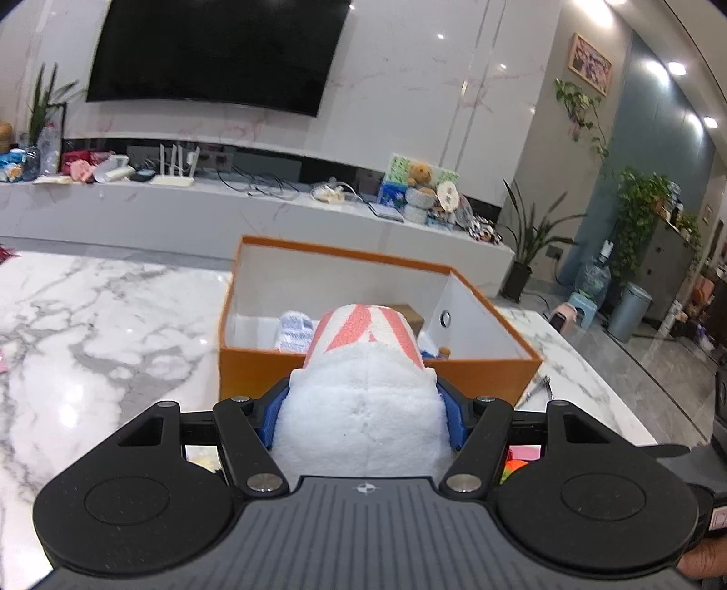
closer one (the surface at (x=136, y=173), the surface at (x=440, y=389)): surface at (x=440, y=389)
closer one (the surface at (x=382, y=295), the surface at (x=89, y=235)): surface at (x=382, y=295)
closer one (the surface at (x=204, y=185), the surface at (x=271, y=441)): surface at (x=271, y=441)
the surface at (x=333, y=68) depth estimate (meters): 1.228
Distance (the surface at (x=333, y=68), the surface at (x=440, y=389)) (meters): 1.563
